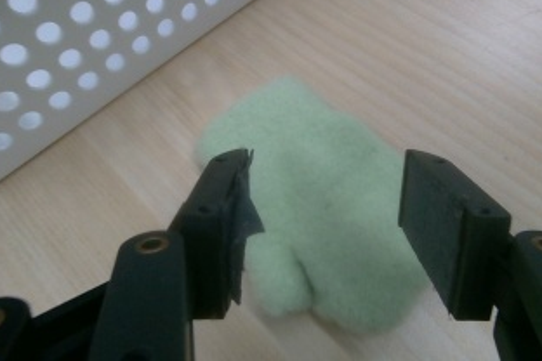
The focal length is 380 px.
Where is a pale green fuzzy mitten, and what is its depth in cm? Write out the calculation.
Location: (323, 205)
Edge pixels: (269, 85), (372, 330)
Span in pixels = sqrt((372 - 269)**2 + (330 - 85)**2) = 266 px
Physical span ~ 12.1 cm
Distance = focal length * physical span / span in pixels = 380 * 12.1 / 266 = 17.3 cm
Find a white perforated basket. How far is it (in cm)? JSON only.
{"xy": [54, 49], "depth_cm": 15.0}
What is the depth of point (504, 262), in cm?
7.0
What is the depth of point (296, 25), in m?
0.21
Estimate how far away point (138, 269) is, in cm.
6.0
